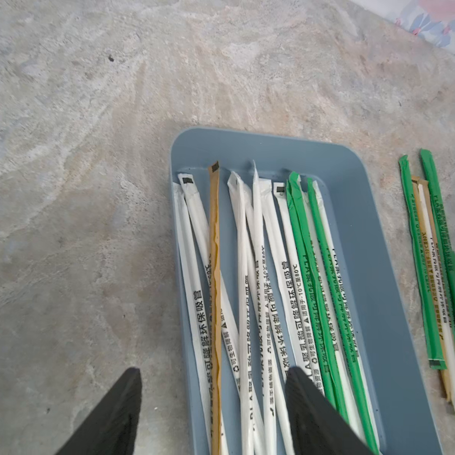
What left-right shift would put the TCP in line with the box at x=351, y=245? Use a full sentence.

Laterally, the box at x=351, y=245 lies away from the gripper tips by 12.9 centimetres right.

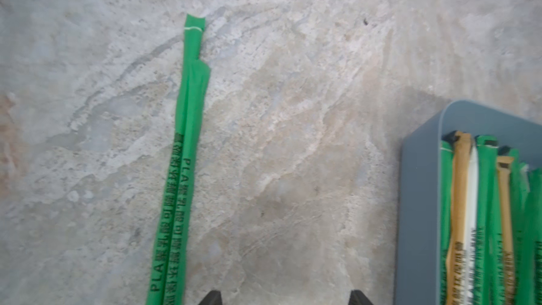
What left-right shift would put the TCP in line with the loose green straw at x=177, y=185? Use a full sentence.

Laterally, the loose green straw at x=177, y=185 lies away from the gripper tips by 6.8 centimetres left.

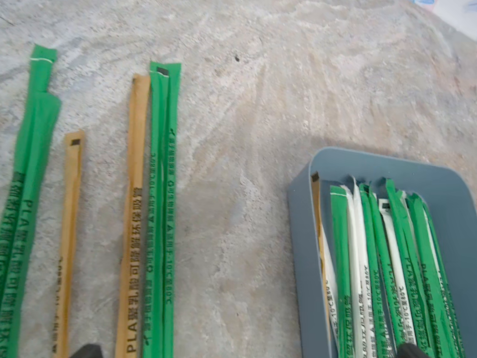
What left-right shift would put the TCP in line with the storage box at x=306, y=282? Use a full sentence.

Laterally, the storage box at x=306, y=282 lies away from the gripper tips by 3.6 centimetres right.

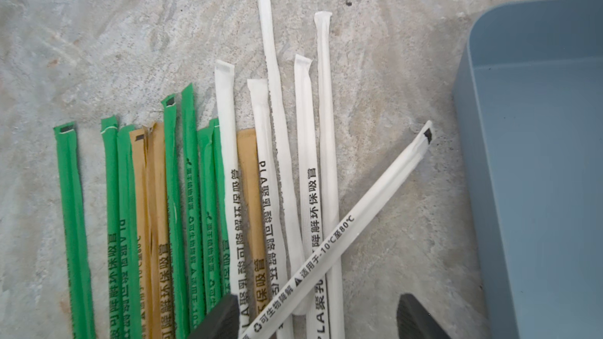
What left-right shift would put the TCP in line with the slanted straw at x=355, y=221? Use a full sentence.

Laterally, the slanted straw at x=355, y=221 lies away from the gripper tips by 1.9 centimetres right.

